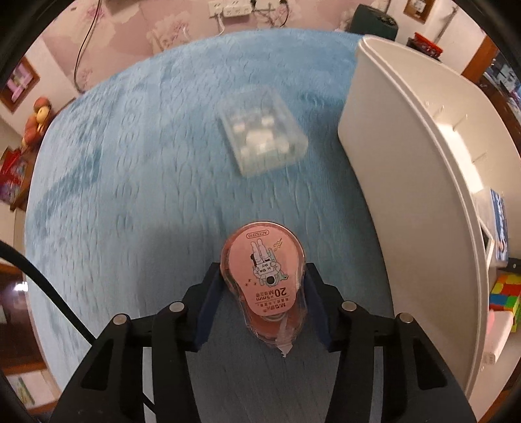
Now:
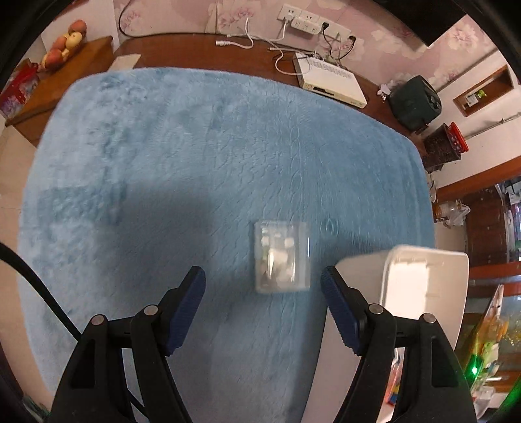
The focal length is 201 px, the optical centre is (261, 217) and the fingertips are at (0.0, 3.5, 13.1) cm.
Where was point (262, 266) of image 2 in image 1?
[242, 151]
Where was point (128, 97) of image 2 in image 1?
[93, 101]
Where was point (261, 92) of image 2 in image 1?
[201, 46]
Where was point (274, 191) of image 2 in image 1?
[234, 90]
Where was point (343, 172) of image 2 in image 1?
[303, 62]
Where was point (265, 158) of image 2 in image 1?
[217, 75]
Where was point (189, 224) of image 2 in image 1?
[154, 147]
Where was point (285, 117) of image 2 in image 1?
[226, 49]
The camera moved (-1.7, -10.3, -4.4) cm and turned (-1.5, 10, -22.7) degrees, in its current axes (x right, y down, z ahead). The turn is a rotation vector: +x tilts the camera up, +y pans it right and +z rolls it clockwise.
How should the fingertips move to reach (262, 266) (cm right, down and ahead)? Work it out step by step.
In image 1: (242, 151)
Lens distortion: small
Corrected for the turn = (242, 151) rotated by (1.5, -10, 22.7) degrees = (236, 135)
Shift in y = 135 - 266 = -131 px
Pixels from centre = 135 - 217 = -82 px
Depth = (focal length * move down - pixels from centre * move ahead) / shift = (201 * (-10.3) - (-82) * (-4.4)) / (-131) = (-2070.3 - 360.8) / (-131) = -2431.1 / (-131) = 18.6 cm
Right of the camera = (x - centre x) * depth / focal length = (262 - 261) * 18.6 / 201 = 0.1 cm
Down from the camera = (y - centre y) * depth / focal length = (266 - 217) * 18.6 / 201 = 4.5 cm
From the fingertips = (right, down, depth) - fingertips = (0.1, 4.5, 18.6) - (0.0, 3.5, 13.1) = (0.1, 1.0, 5.5) cm
Between the fingers? no
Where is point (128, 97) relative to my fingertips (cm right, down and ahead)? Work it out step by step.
In image 1: (93, 101)
Lens distortion: too large to triangulate
Depth ≈ 17.3 cm
Right of the camera ≈ -16.3 cm
Down from the camera ≈ -14.7 cm
From the fingertips = (right, down, depth) - fingertips = (-16.3, -14.7, 17.3) - (0.0, 3.5, 13.1) = (-16.3, -18.2, 4.2) cm
Between the fingers? no
